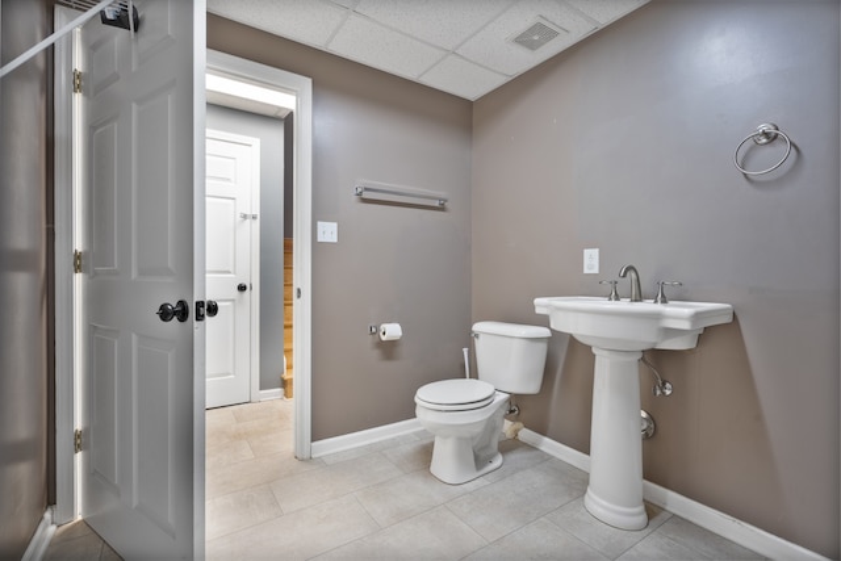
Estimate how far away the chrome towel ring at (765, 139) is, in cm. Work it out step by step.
Edge pixels: (739, 171), (784, 133)
Physical size ≈ 20.9 cm
Size in the image = √((784 − 739)² + (171 − 133)²) = 59 px
Focal length ≈ 390 px
Distance from the camera = focal length × physical size / size in the image = 390 × 20.9 / 59 = 138.2 cm
